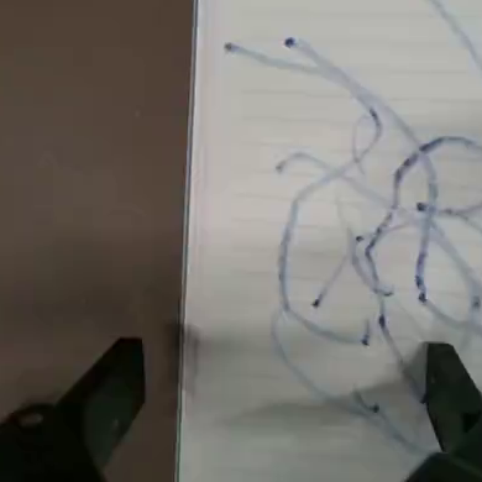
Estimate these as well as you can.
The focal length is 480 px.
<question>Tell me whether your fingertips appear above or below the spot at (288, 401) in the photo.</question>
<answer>Above.</answer>
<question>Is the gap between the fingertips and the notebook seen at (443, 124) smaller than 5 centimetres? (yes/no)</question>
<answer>No.</answer>
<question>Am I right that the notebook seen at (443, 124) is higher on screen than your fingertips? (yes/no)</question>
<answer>Yes.</answer>
